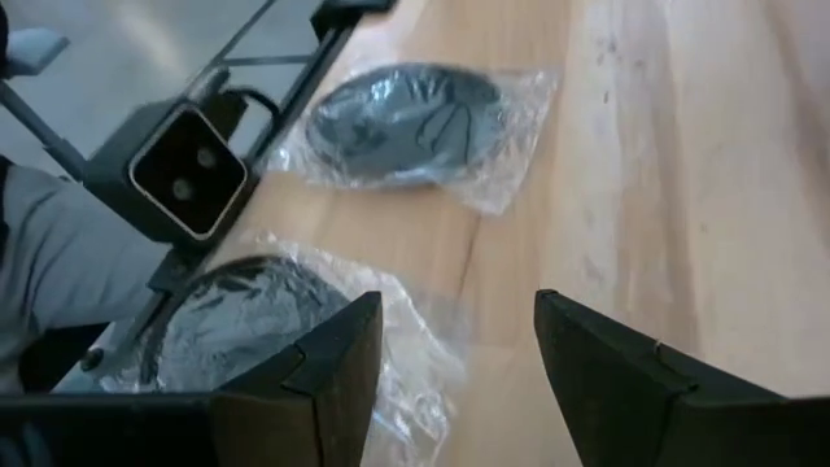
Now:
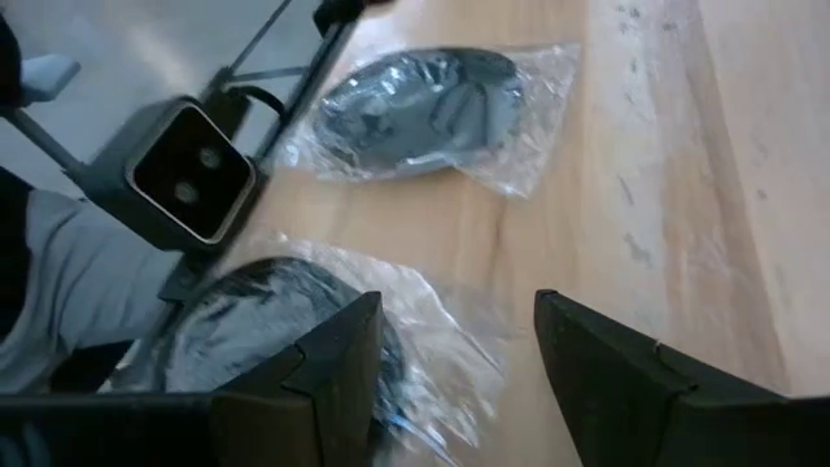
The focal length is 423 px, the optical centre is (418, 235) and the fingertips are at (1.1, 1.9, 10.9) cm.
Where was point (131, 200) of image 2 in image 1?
[129, 194]
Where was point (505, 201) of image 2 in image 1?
[479, 217]
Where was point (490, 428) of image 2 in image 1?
[452, 423]
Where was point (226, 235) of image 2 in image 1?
[216, 232]
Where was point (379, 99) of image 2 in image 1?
[370, 111]
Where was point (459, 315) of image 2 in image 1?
[430, 320]
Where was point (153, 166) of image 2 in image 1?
[153, 164]
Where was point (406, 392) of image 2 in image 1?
[380, 387]
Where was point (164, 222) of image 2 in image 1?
[159, 216]
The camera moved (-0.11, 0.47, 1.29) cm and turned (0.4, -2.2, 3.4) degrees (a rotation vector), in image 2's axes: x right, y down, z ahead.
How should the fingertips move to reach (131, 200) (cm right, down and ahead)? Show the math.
Match in image 1: (129, 194)
Lens distortion: small
Without the rotation = (129, 194) rotated by (-0.4, 2.2, -3.4) degrees = (151, 214)
Disparity in x = 151 - 131 = 20 px
Pixels from centre = 151 - 418 = -267 px
Depth = (focal length * move right - pixels from centre * move ahead) / disparity = (423 * (-0.11) - (-267) * 1.29) / 20 = (-46.53 - (-344.43)) / 20 = 297.9 / 20 = 14.9 cm
Right of the camera = (x - centre x) * depth / focal length = (131 - 418) * 14.9 / 423 = -10.1 cm
Down from the camera = (y - centre y) * depth / focal length = (200 - 235) * 14.9 / 423 = -1.2 cm
Offset = (right, down, depth) - fingertips = (-10.1, -1.2, 14.9) - (1.1, 1.9, 10.9) = (-11.2, -3.1, 4.0) cm
Would closing now pinch that exact spot? no
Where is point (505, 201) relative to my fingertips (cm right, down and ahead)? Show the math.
Match in image 1: (479, 217)
Lens distortion: small
Without the rotation = (479, 217) rotated by (-0.4, 2.2, -3.4) degrees = (495, 216)
Disparity in y = 216 - 201 = 15 px
Pixels from centre = 216 - 235 = -19 px
Depth = (focal length * move down - pixels from centre * move ahead) / disparity = (423 * 0.47 - (-19) * 1.29) / 15 = (198.81 - (-24.51)) / 15 = 223.32 / 15 = 14.9 cm
Right of the camera = (x - centre x) * depth / focal length = (505 - 418) * 14.9 / 423 = 3.1 cm
Down from the camera = (y - centre y) * depth / focal length = (201 - 235) * 14.9 / 423 = -1.2 cm
Offset = (right, down, depth) - fingertips = (3.1, -1.2, 14.9) - (1.1, 1.9, 10.9) = (2.0, -3.1, 4.0) cm
Would closing now pinch that exact spot? no
